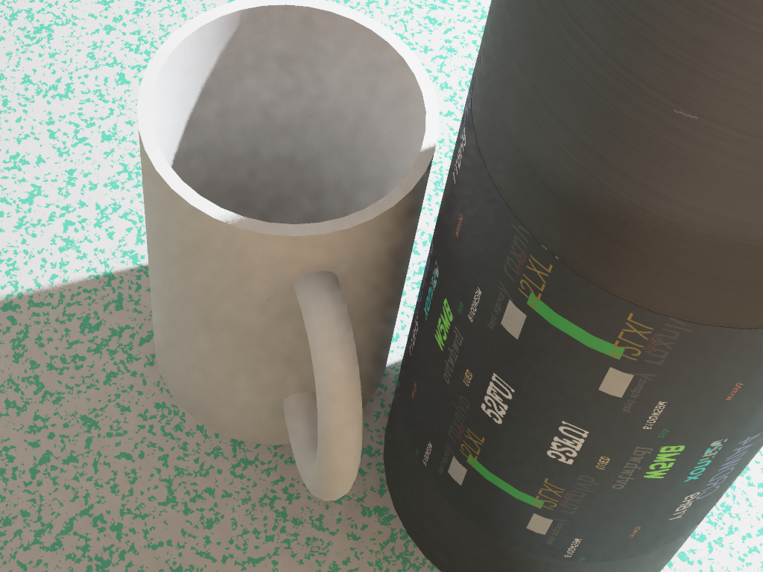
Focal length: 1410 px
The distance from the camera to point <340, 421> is 12.0 in.
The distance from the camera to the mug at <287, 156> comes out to 15.0 in.
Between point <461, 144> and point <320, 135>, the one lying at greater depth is point <320, 135>.
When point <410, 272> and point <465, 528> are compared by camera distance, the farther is point <410, 272>.
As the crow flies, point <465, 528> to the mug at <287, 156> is 4.4 in.
